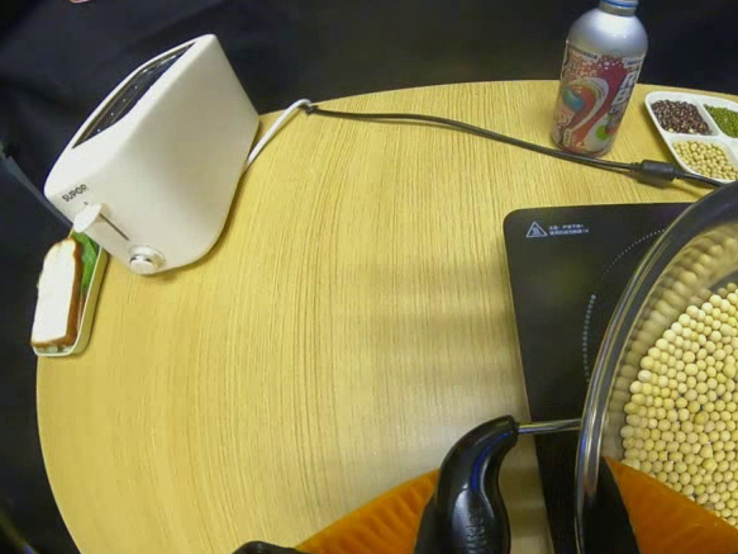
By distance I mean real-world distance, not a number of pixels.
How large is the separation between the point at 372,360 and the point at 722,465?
17.2cm

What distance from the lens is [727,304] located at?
0.13 meters

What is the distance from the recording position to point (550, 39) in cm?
31.7

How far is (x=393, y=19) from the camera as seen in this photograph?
13.09 inches

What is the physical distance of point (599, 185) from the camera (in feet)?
0.68

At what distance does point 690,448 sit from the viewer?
0.11m

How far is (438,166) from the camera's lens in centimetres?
24.2

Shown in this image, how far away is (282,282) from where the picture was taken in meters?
0.23

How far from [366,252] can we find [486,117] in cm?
14.1

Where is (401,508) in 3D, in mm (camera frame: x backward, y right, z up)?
(-106, 3, -79)

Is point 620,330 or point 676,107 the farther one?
point 676,107

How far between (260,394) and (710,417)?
216 millimetres

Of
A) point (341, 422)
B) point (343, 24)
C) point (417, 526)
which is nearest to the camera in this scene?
point (417, 526)

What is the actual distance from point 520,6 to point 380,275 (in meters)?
0.33

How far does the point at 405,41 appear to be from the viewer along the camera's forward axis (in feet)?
1.16

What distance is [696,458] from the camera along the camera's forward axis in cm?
11.1

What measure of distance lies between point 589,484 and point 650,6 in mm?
487

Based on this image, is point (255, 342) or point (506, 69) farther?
point (506, 69)

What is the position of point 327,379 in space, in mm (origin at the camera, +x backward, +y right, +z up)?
(-193, -23, -55)

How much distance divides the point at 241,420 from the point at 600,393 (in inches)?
6.89

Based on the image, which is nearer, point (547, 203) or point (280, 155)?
point (547, 203)

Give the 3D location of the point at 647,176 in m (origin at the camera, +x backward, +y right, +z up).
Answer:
(-0.197, 0.162, 0.075)

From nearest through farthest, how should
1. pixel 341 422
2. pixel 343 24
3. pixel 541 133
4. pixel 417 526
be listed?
pixel 417 526 < pixel 341 422 < pixel 541 133 < pixel 343 24
